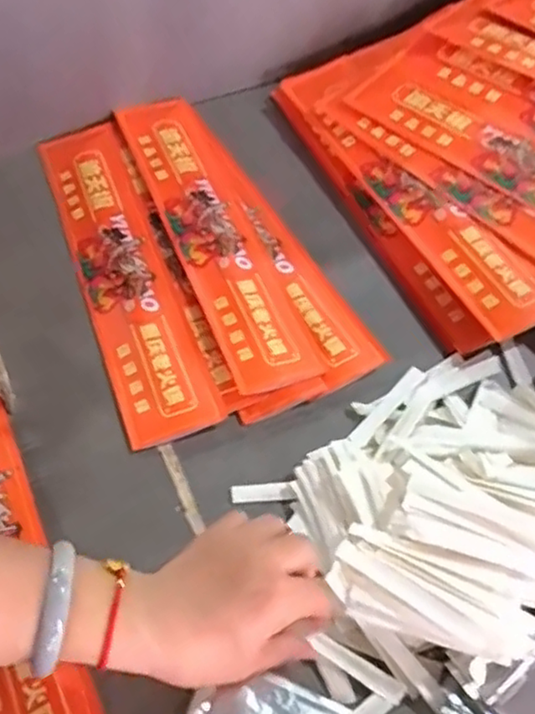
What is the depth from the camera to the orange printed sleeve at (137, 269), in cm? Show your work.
Edge pixels: (79, 131), (182, 437)
Real size parallel to the image plane ≈ 27.9 cm
Apparent size = sqrt((182 - 79)^2 + (437 - 131)^2) = 323 px
Focal length ≈ 650 px
Distance from the camera = focal length * real size / apparent size = 650 * 27.9 / 323 = 56.1 cm
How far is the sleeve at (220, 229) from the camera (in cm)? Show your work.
Edge pixels: (158, 101), (288, 386)
Real size parallel to the image plane ≈ 27.5 cm
Apparent size = sqrt((288 - 158)^2 + (386 - 101)^2) = 313 px
Distance from the camera = focal length * real size / apparent size = 650 * 27.5 / 313 = 57.1 cm
